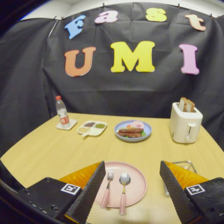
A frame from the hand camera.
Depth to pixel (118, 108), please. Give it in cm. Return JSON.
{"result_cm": 89.2}

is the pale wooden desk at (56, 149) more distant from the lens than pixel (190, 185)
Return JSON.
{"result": true}

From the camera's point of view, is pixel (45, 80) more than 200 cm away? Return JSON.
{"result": false}

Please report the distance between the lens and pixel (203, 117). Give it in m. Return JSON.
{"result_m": 0.685}

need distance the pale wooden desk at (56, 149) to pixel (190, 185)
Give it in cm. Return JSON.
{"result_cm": 54.5}

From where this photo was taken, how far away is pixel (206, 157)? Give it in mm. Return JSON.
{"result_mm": 287}

